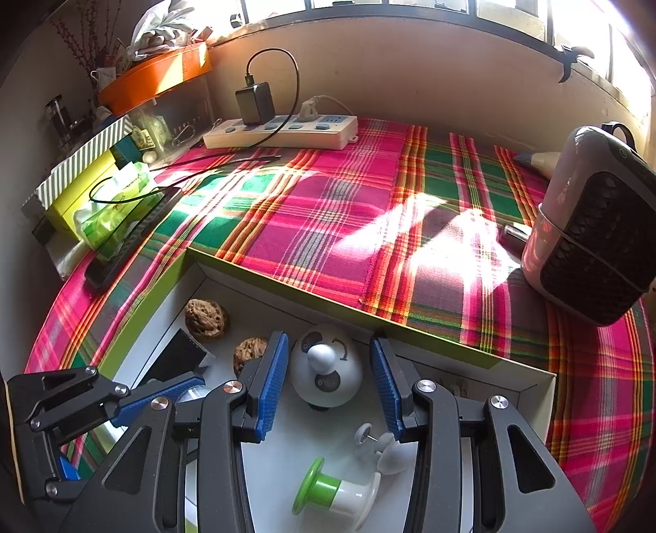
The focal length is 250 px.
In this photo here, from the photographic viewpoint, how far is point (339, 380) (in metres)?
0.112

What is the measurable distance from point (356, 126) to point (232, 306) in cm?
29.8

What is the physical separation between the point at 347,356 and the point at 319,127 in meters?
0.284

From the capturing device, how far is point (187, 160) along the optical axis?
35.7cm

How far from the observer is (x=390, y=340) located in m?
0.123

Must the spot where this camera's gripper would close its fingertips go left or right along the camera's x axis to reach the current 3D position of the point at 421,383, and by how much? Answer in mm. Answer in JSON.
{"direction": "right", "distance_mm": 32}

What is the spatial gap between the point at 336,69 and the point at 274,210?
0.325 metres

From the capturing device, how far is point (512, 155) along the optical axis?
0.907 feet

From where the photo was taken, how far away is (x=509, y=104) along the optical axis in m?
0.251

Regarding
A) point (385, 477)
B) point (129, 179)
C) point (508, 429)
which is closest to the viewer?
point (508, 429)

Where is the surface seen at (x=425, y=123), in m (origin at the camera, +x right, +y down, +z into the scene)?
(0.169, -0.259, 0.350)

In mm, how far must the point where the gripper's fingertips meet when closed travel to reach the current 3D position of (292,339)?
29

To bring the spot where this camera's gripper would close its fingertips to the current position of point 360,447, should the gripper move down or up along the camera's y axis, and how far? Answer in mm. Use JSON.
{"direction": "down", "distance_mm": 52}

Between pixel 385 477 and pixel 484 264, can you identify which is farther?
pixel 484 264

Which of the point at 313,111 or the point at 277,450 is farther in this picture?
the point at 313,111

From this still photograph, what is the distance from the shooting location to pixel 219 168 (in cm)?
30.7

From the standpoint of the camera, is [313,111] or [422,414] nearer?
[422,414]

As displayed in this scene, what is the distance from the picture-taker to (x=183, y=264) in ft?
0.526

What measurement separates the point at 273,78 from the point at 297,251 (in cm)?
41.8

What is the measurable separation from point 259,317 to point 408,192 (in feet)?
0.581

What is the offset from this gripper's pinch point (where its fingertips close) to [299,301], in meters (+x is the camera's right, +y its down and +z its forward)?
(-0.015, -0.022, 0.006)

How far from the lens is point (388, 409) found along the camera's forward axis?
3.13 inches

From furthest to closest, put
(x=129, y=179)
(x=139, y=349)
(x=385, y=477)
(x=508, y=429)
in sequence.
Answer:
(x=129, y=179)
(x=139, y=349)
(x=385, y=477)
(x=508, y=429)

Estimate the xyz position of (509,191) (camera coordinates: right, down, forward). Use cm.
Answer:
(21.2, -9.7, 22.5)

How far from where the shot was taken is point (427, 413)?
6.9cm

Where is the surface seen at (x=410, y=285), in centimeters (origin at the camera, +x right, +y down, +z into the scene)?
(5.7, 0.7, 16.5)

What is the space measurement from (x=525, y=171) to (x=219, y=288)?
1.316ft
